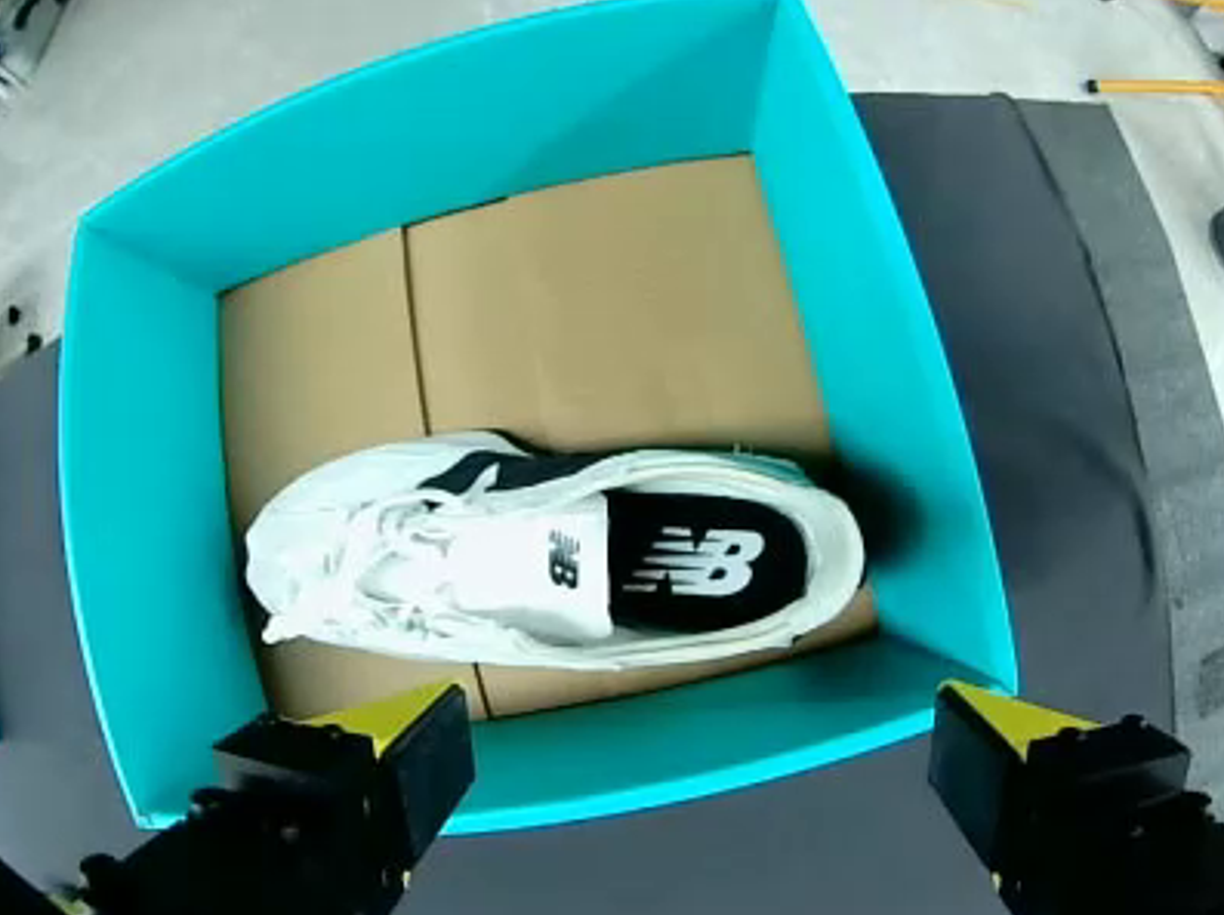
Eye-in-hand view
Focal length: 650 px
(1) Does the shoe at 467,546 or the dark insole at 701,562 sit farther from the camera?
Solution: the dark insole
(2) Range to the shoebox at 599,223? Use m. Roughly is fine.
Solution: ~0.34m
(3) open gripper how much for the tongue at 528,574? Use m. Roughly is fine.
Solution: ~0.04m
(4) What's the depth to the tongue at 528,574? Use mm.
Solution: ~229mm
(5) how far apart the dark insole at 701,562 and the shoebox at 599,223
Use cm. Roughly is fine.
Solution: ~20cm
